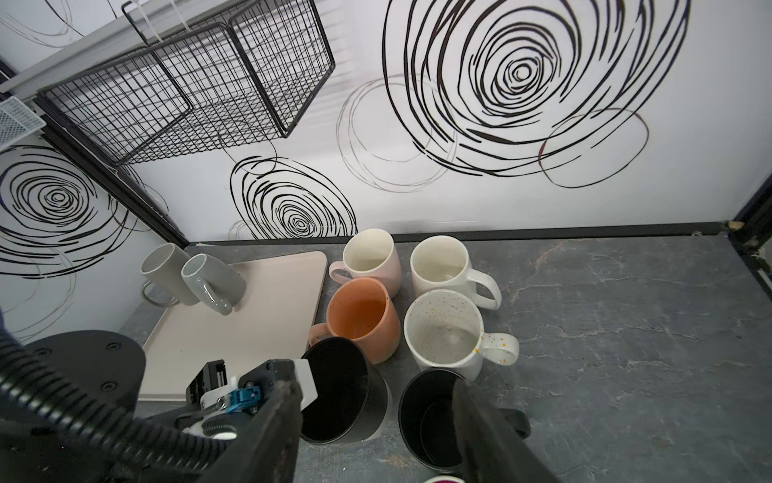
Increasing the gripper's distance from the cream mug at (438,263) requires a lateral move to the left.
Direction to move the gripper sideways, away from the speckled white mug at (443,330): left.
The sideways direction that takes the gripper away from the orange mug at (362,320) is right.
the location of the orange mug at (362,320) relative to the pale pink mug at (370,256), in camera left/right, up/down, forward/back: 1.3cm to the left, 9.2cm down and 2.4cm back
